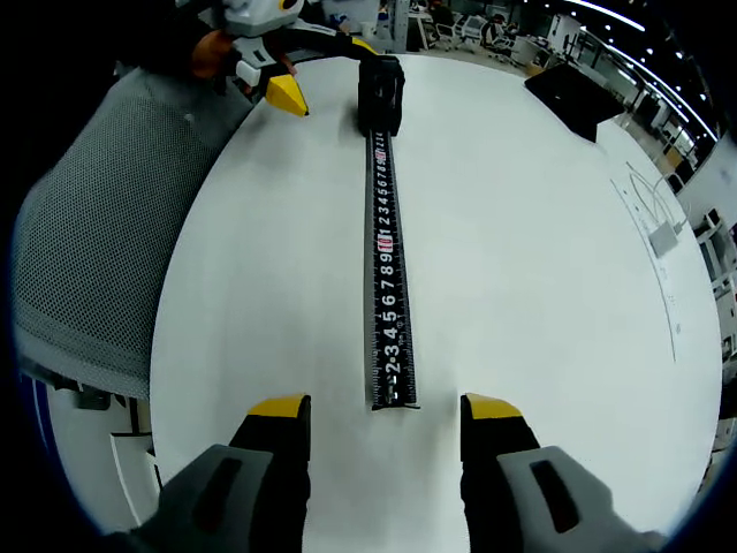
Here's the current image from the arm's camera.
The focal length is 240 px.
lens-to-surface at (294, 313) distance - 15 cm.
nearest to cam (the blade located at (385, 277)|the case located at (380, 99)) - The blade.
the surface at (340, 413) vs the surface at (422, 316) closest - The surface at (340, 413).
the blade located at (385, 277) / the surface at (448, 425) distance - 10 cm.
